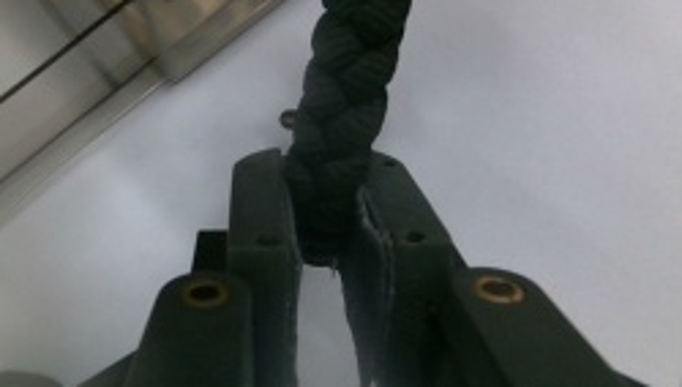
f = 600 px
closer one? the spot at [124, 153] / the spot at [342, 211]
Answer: spot at [342, 211]
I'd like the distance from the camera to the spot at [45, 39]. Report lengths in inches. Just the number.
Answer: 5.3
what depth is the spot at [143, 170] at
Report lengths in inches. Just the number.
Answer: 5.2
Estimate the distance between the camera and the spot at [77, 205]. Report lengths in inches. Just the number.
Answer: 5.0
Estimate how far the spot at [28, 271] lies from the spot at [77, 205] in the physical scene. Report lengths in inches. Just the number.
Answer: 0.7
